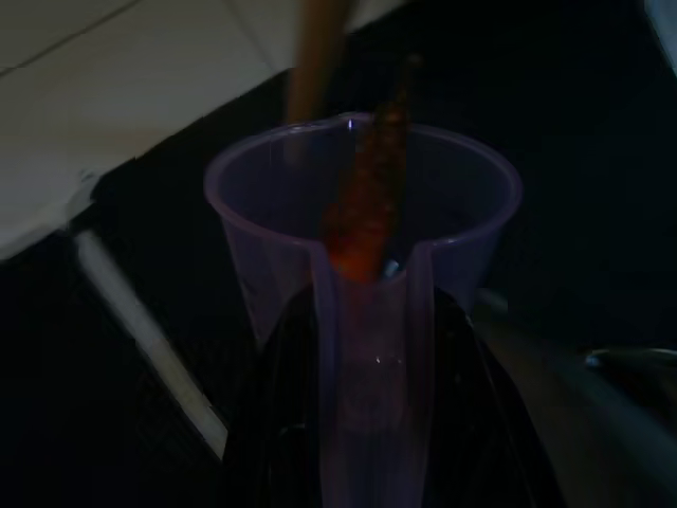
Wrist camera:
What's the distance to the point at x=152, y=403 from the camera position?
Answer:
0.421 metres
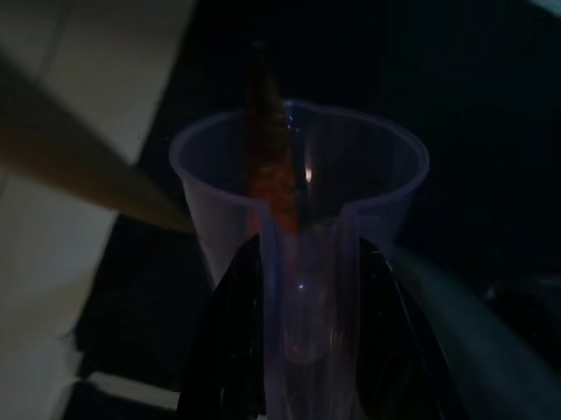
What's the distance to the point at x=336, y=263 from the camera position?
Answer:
0.093 metres
